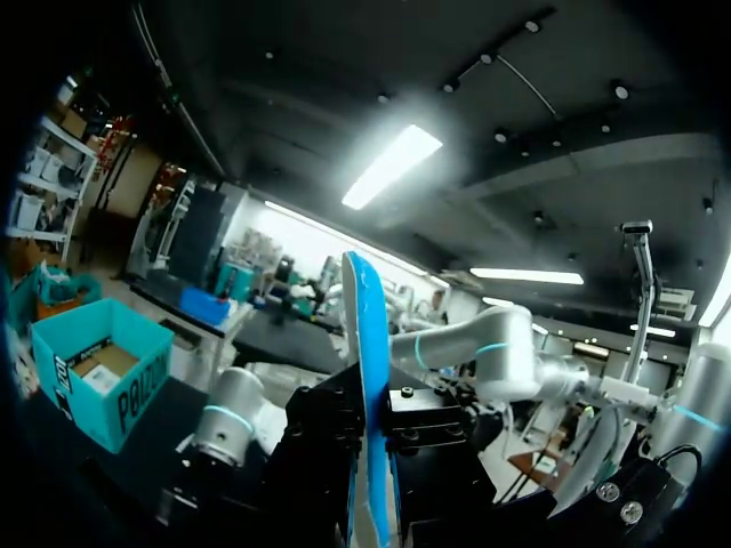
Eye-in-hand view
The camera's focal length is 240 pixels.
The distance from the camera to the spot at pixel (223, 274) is 167 cm.
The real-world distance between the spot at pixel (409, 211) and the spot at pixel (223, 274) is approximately 301 cm.
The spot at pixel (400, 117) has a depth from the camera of 213 cm.
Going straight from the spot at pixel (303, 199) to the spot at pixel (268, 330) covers 369 cm.
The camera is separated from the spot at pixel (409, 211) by 383 cm.
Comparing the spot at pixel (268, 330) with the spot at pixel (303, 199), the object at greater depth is the spot at pixel (303, 199).
